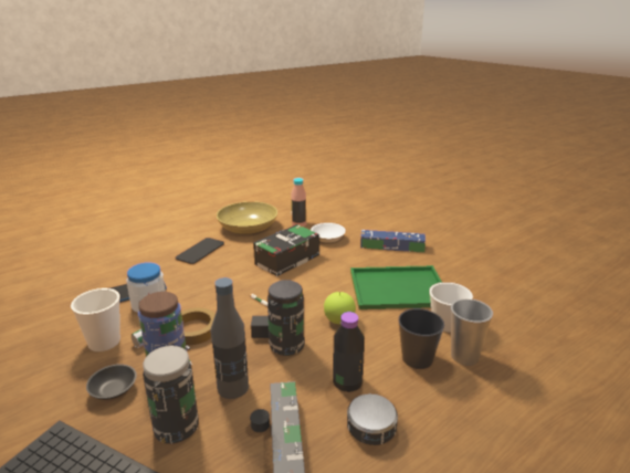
Prompt: Compare the can @ (371, 419) with the cup @ (100, 323): which one is closer to the camera?
Response: The can

Prompt: Compare point (59, 288) with the bottle @ (229, 344): which one is closer to the camera?
Response: The bottle @ (229, 344)

Prompt: Compare point (584, 344) with point (133, 216): which one is closer to the camera?
Response: Point (584, 344)

Prompt: Compare point (591, 334) with point (518, 460): which one is closer to the camera?
Response: Point (518, 460)

